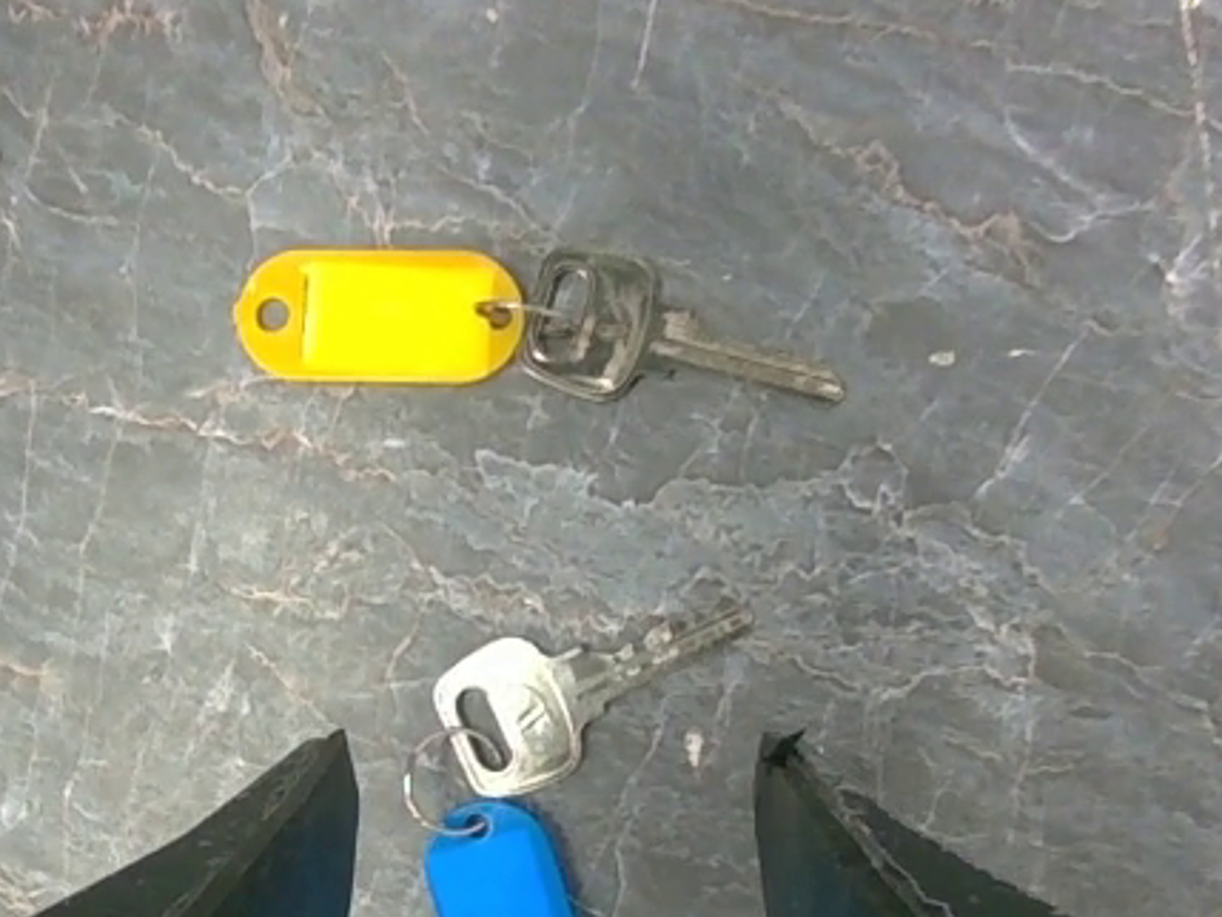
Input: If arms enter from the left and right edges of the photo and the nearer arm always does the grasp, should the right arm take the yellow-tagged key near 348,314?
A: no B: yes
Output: A: no
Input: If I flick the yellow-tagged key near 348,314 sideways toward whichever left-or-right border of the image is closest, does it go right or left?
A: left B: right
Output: A: left
